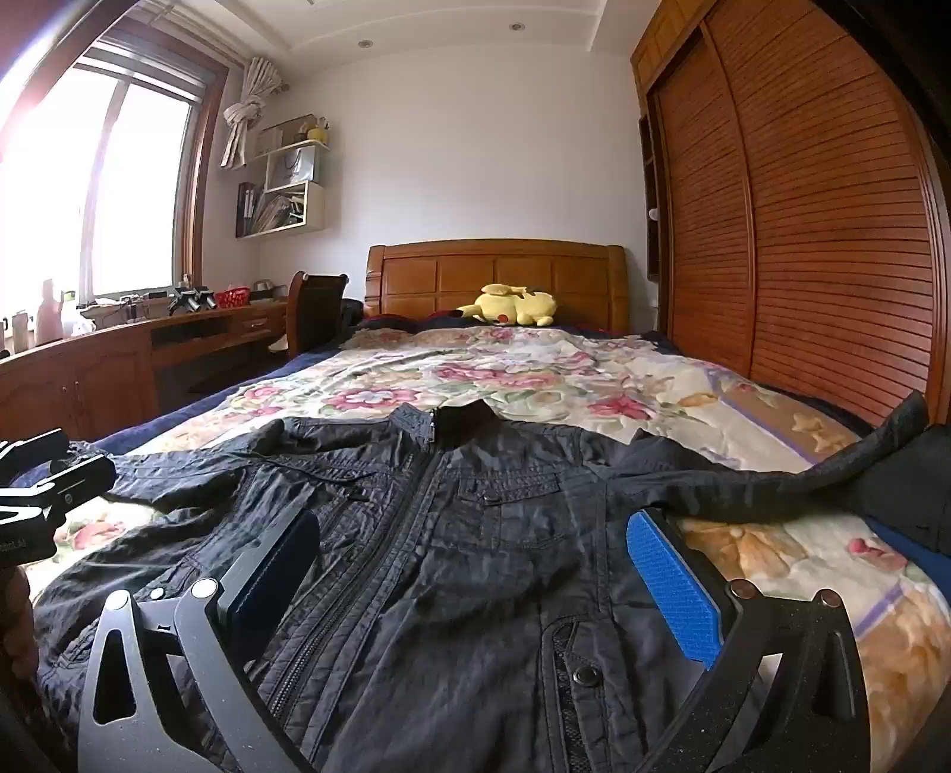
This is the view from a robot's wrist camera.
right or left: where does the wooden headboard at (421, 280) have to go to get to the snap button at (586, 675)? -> Right
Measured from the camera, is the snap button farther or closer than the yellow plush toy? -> Closer
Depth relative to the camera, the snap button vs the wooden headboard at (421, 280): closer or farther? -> Closer
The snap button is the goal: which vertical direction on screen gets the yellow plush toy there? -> Down
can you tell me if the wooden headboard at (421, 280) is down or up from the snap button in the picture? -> Up
